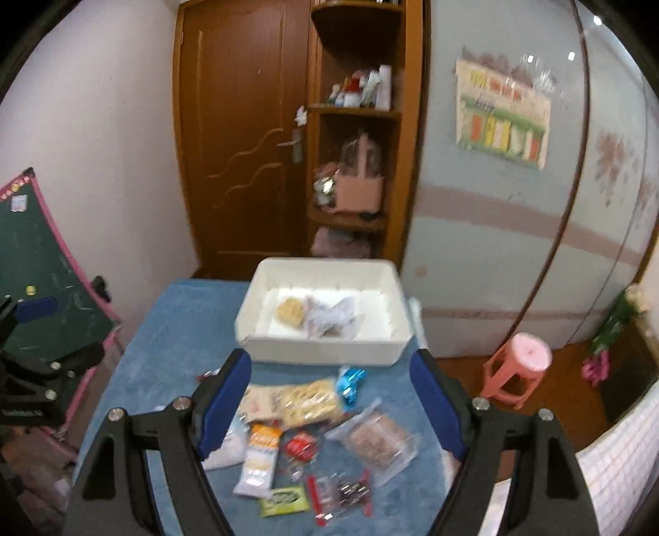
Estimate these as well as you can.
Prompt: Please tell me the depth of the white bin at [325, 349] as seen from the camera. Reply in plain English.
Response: From the viewpoint of this photo, the white bin at [325, 349] is 16.2 in away.

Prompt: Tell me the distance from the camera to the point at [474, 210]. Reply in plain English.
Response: The depth of the point at [474, 210] is 29.4 in.

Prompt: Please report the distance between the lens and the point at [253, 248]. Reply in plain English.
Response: The distance between the lens and the point at [253, 248] is 64.1 in.

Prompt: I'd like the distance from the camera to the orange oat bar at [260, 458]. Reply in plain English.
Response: The z-distance from the camera to the orange oat bar at [260, 458] is 11.2 in.

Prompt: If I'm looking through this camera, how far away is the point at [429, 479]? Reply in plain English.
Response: The point at [429, 479] appears at a camera distance of 10.8 in.

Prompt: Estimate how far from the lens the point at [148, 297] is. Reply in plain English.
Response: The point at [148, 297] appears at a camera distance of 45.6 in.

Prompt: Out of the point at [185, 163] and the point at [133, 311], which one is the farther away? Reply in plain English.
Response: Ranking the point at [185, 163] and the point at [133, 311] by depth, the farther comes out as the point at [185, 163].

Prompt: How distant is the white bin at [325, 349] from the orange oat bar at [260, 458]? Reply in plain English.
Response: As the crow flies, the orange oat bar at [260, 458] to the white bin at [325, 349] is 8.2 in.

